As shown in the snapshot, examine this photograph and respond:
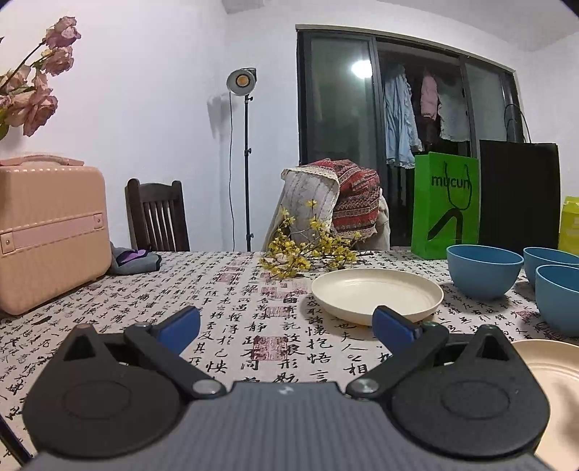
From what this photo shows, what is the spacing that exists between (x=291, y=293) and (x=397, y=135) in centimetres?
262.8

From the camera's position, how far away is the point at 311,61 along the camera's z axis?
1.92 m

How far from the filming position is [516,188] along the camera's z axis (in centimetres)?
51.6

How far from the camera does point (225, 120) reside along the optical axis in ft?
6.10

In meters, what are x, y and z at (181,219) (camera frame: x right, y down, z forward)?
(-0.494, -0.103, 1.198)

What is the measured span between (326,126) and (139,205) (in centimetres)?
167.0

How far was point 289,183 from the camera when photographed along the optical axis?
4.138 feet

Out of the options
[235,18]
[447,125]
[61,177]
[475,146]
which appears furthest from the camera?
[447,125]

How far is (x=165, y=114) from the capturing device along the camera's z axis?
3.535ft

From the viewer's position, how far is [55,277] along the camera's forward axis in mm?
343

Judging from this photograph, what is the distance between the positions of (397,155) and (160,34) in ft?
7.80

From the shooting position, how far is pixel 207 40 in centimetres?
144.2

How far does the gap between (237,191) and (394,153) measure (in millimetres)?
1726

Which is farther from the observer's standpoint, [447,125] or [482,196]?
[447,125]

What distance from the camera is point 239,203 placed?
1.84m

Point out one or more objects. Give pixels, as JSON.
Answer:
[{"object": "pink case", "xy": [50, 232]}]

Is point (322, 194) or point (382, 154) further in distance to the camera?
point (382, 154)

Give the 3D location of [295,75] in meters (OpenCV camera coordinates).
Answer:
(0.067, -1.307, 1.848)
